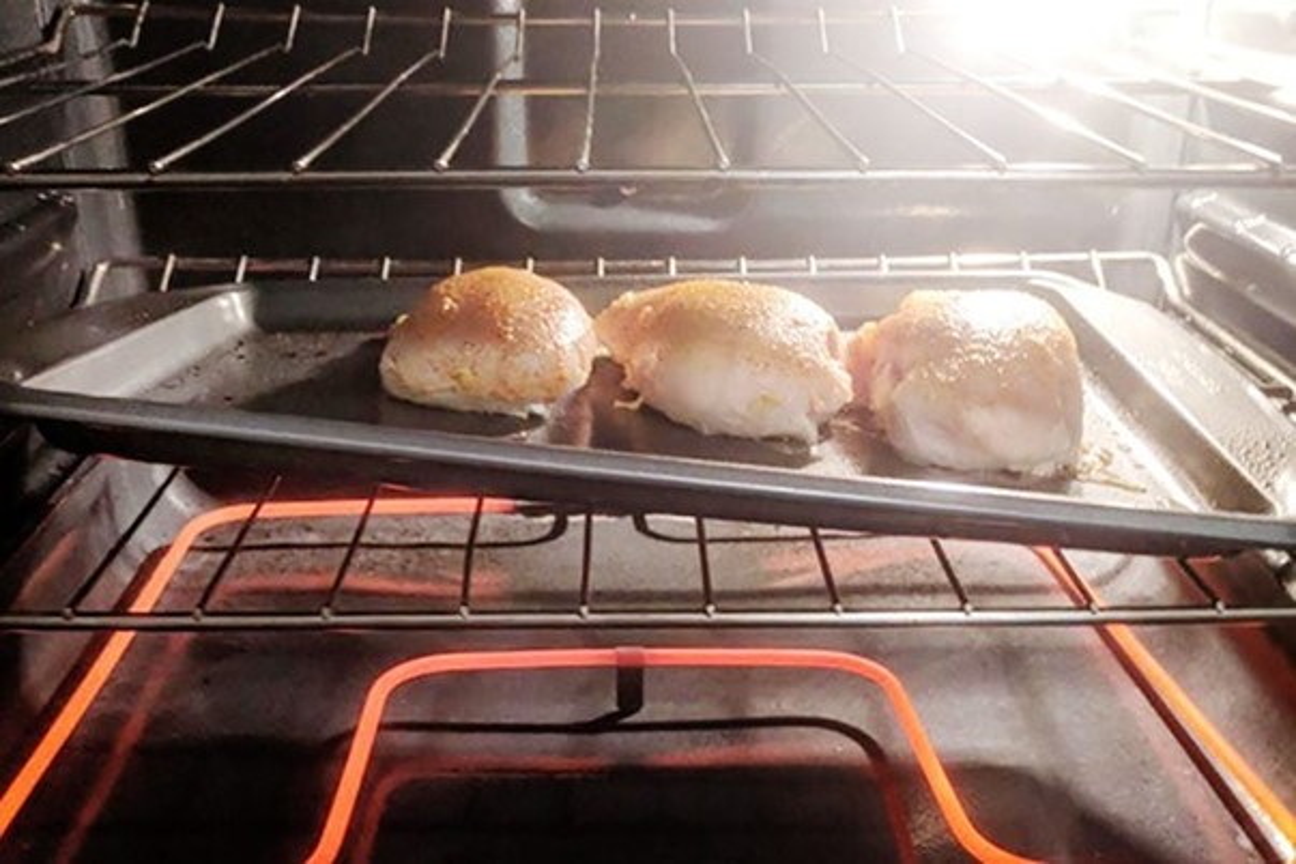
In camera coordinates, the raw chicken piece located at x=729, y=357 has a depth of 826 mm.
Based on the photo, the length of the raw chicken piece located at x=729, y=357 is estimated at 105 mm.
